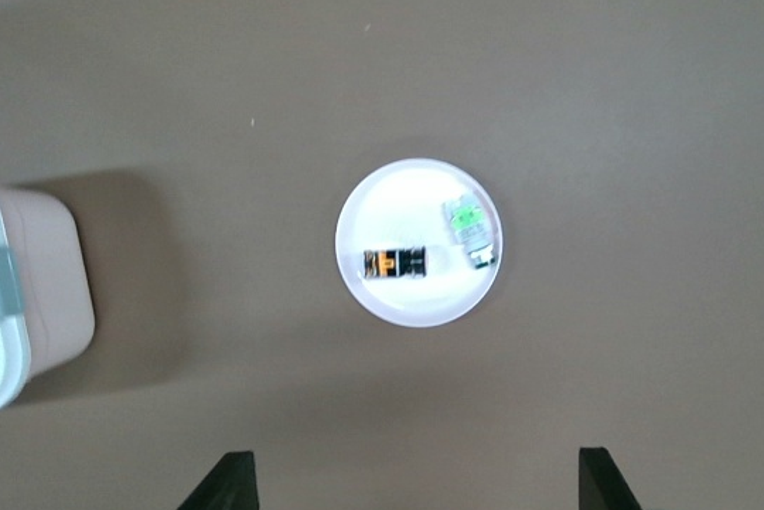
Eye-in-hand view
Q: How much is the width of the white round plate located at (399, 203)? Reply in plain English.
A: For the white round plate located at (399, 203), the width is 7.2 in.
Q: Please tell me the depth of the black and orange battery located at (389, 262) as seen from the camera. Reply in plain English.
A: The image puts the black and orange battery located at (389, 262) at a depth of 24.2 in.
